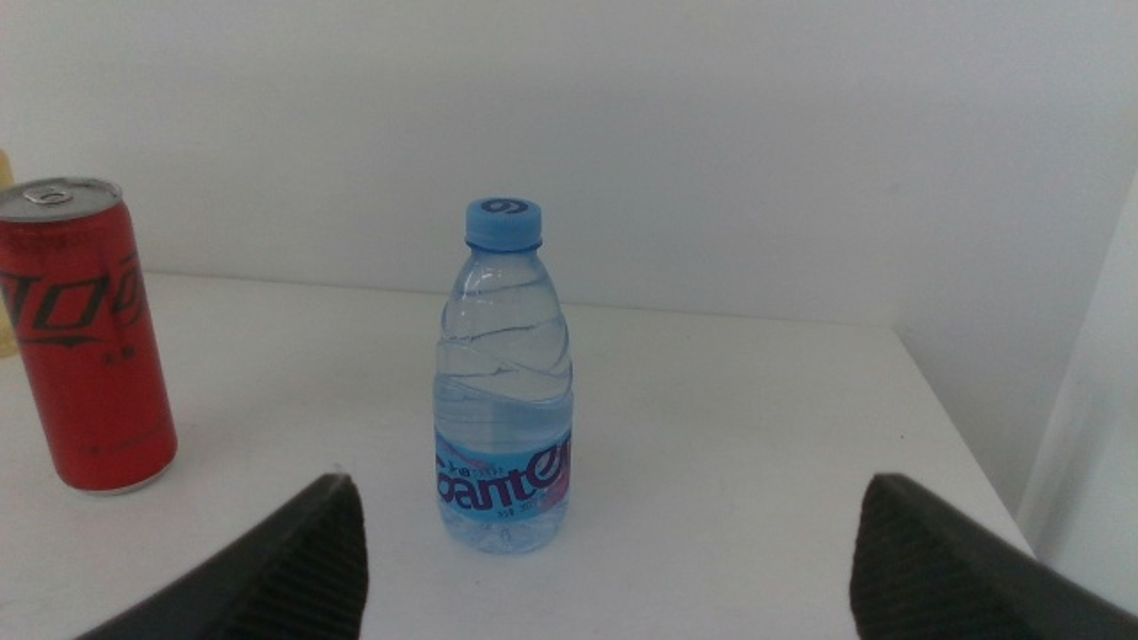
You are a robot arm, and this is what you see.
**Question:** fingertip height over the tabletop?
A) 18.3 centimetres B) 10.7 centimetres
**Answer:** A) 18.3 centimetres

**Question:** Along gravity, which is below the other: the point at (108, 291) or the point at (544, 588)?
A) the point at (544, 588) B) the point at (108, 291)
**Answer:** A) the point at (544, 588)

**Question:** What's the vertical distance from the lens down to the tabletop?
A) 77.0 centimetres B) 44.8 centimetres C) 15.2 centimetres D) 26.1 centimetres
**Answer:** D) 26.1 centimetres

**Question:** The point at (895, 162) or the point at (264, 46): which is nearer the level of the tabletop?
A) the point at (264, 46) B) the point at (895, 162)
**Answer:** B) the point at (895, 162)

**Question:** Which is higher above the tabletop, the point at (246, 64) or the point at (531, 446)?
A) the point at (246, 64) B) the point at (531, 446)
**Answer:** A) the point at (246, 64)

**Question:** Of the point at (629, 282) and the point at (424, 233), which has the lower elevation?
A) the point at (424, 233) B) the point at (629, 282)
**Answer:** B) the point at (629, 282)

